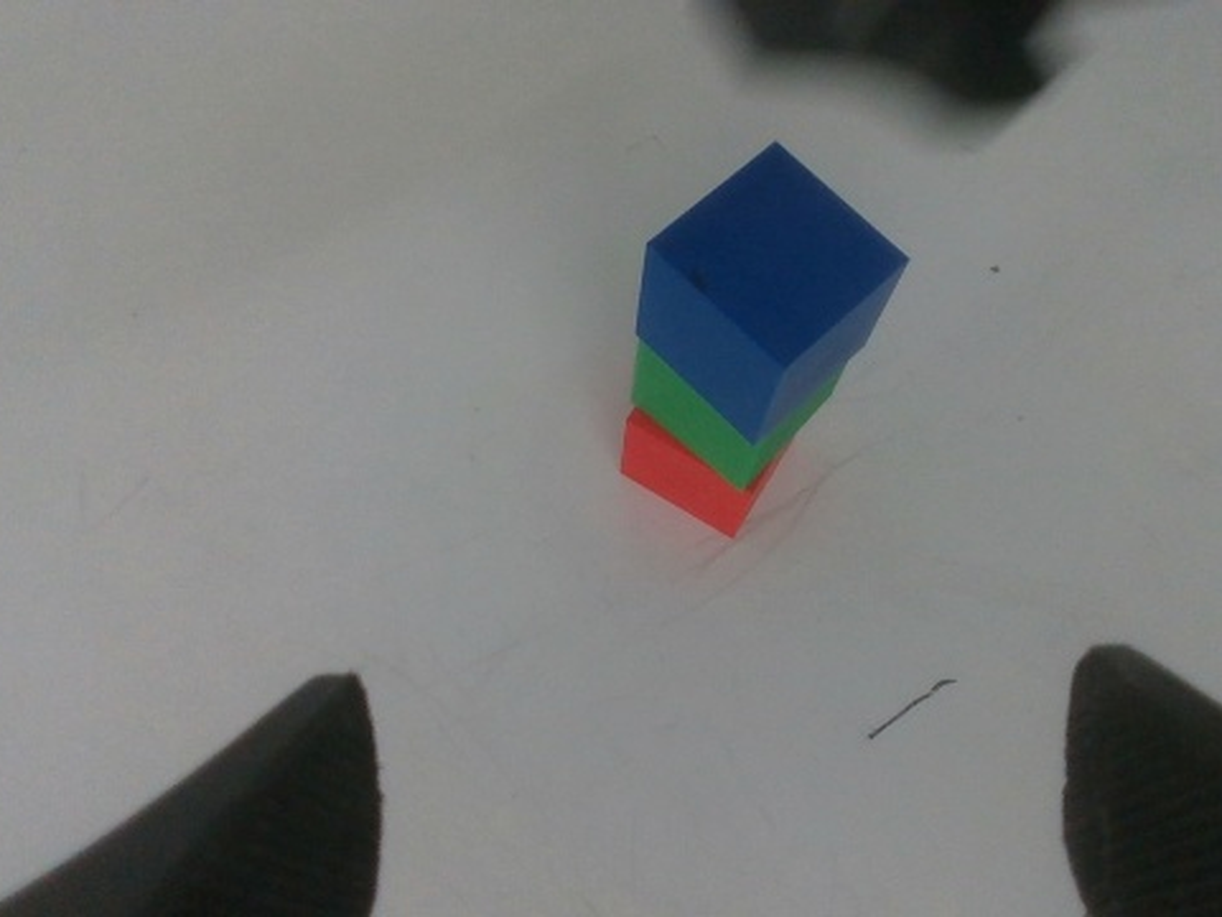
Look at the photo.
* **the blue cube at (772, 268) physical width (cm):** 6.7
